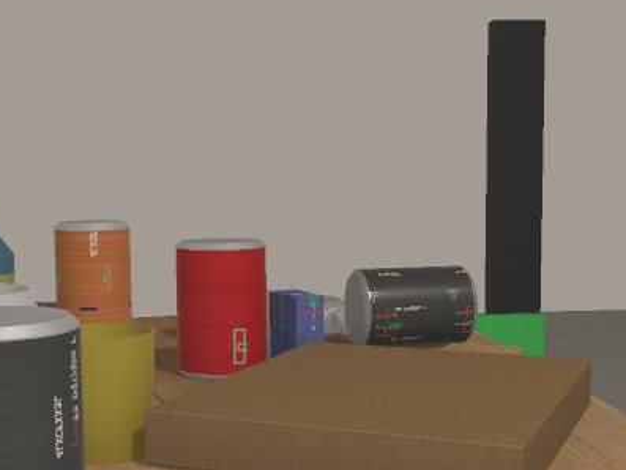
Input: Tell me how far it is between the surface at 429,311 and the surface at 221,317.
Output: 22 cm
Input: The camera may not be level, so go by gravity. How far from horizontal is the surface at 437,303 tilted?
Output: 80 deg
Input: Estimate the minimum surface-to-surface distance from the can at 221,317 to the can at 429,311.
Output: 11 cm
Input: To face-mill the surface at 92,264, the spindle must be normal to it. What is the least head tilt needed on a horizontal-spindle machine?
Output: 0 deg
